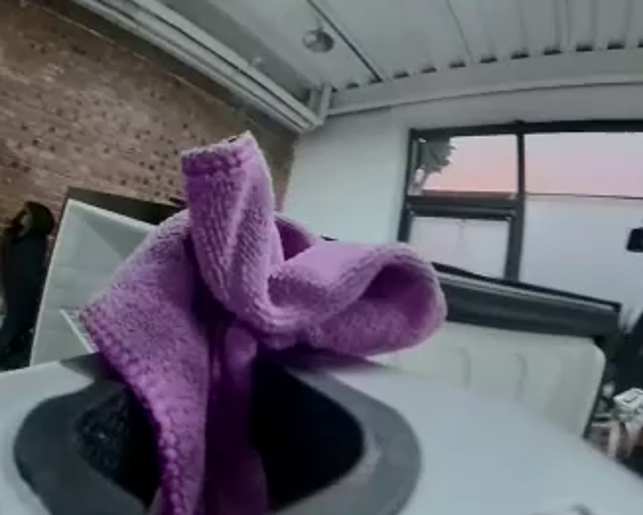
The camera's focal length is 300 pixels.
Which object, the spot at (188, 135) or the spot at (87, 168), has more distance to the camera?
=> the spot at (188, 135)
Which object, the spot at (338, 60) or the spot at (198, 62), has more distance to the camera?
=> the spot at (338, 60)
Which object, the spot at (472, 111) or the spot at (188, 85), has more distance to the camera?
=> the spot at (472, 111)
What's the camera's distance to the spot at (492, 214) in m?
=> 2.08 m
